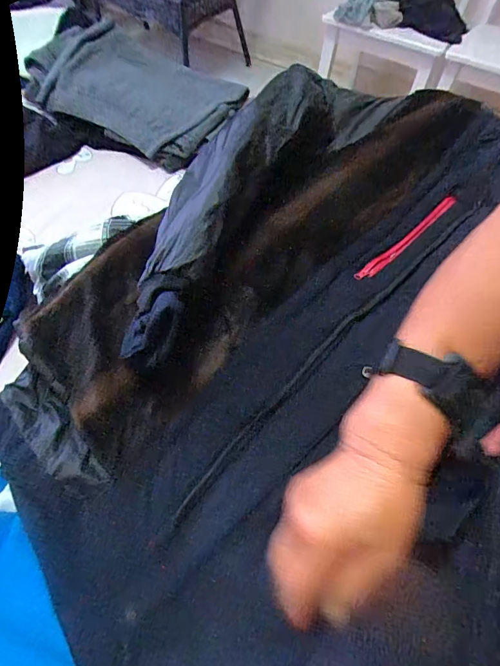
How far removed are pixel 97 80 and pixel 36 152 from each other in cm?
21.5

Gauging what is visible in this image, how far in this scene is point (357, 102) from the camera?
59.6cm

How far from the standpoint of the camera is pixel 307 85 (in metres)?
0.52

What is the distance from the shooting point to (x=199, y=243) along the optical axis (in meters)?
0.39

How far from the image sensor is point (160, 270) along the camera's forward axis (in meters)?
0.40

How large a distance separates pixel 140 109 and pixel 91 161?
15.5cm

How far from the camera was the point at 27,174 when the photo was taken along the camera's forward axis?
2.714 feet

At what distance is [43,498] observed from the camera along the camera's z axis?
17.09 inches

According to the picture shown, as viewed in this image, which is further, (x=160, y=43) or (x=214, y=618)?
(x=160, y=43)

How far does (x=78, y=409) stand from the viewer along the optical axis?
459mm

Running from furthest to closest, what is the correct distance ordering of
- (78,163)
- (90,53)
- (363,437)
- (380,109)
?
(90,53) → (78,163) → (380,109) → (363,437)

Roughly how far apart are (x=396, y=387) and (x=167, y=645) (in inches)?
12.34

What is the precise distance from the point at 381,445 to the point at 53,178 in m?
0.84

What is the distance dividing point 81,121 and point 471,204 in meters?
0.78

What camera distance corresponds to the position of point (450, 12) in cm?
155.7

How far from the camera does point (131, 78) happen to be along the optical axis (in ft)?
2.99

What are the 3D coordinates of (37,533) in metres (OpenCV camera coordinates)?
(-0.220, 0.208, 0.427)

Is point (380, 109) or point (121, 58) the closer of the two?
point (380, 109)

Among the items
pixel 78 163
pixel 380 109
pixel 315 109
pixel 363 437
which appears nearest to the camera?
pixel 363 437

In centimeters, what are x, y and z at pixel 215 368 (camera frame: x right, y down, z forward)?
(-3.6, 3.7, 43.0)

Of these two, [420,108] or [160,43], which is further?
[160,43]

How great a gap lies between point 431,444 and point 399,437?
0.02 meters

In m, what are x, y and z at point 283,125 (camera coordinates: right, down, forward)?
(0.039, -0.244, 0.485)
